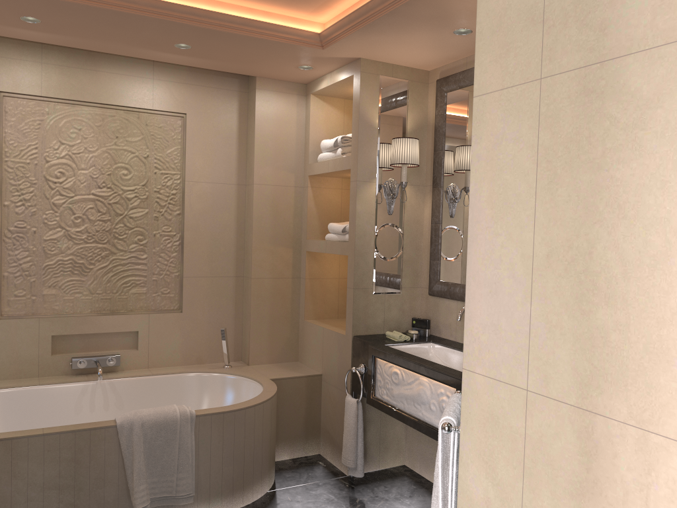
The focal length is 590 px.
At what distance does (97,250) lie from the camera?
3692mm

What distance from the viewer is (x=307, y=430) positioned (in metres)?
3.82

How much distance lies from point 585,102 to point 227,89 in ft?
10.7

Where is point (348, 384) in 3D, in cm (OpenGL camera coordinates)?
(6, -79, -355)

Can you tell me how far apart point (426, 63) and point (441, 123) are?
1.22 feet

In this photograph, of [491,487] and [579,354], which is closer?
[579,354]

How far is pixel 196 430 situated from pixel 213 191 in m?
1.69

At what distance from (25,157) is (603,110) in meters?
3.38

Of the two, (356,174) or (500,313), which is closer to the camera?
(500,313)

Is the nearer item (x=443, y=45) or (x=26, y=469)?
(x=26, y=469)

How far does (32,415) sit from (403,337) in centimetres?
217

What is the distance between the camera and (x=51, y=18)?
9.65 ft

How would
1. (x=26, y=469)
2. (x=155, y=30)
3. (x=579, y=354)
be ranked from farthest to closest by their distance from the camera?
(x=155, y=30)
(x=26, y=469)
(x=579, y=354)

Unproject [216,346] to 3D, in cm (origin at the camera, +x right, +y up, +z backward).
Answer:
(-84, -64, -405)

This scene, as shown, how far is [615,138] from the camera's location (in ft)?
3.38

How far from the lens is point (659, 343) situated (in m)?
0.96

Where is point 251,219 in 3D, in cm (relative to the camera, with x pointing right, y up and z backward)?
(-59, 24, -400)

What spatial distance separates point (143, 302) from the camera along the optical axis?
3840 millimetres

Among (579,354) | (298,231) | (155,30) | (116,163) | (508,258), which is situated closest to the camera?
(579,354)

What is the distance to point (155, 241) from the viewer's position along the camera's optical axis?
152 inches

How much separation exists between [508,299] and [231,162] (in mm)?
3083

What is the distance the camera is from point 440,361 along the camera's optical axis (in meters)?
3.30

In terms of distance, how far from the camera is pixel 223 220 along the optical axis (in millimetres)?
4033
